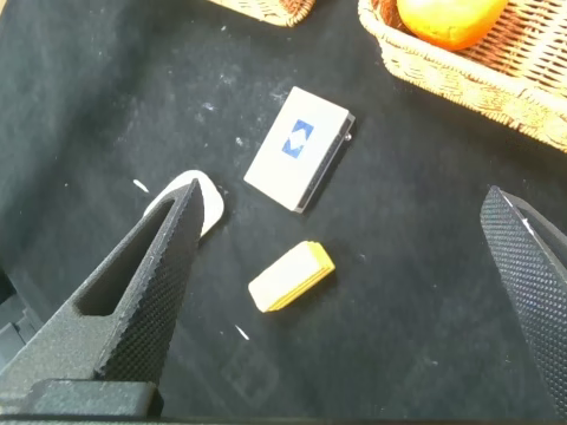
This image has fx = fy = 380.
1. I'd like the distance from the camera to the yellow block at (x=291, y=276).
30.9cm
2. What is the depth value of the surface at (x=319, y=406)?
31.0cm
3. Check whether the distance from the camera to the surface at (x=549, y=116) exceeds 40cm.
nope
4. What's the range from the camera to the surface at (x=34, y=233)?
53.7cm
